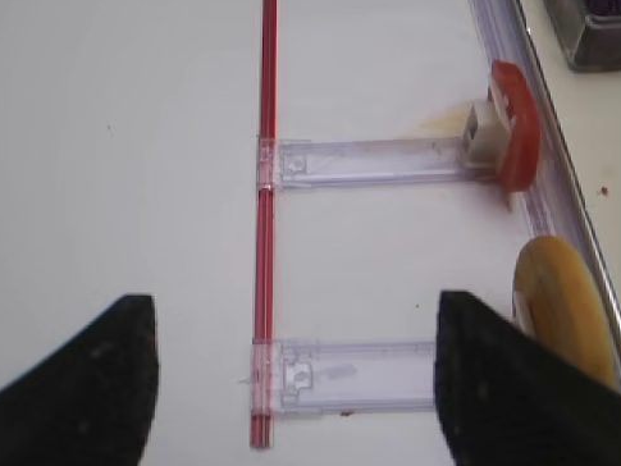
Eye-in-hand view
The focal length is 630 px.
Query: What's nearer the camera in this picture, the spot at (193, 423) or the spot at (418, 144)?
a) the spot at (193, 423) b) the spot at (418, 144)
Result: a
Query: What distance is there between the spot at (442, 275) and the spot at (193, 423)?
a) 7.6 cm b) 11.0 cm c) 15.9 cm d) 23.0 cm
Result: c
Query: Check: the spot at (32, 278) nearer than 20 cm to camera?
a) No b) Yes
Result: a
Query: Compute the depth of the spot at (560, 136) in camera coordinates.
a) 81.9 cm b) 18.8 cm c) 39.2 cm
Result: c
